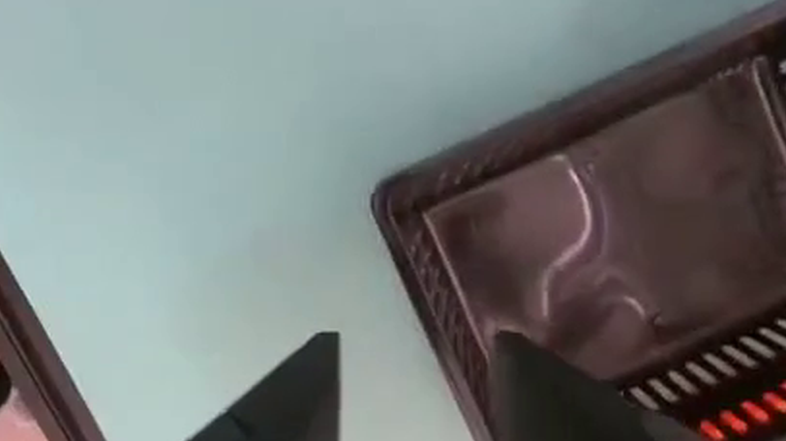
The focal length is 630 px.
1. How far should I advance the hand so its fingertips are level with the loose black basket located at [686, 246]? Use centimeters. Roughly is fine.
Approximately 10 cm.
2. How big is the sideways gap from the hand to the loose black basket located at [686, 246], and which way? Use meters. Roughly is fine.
Roughly 0.09 m right for the loose black basket located at [686, 246].
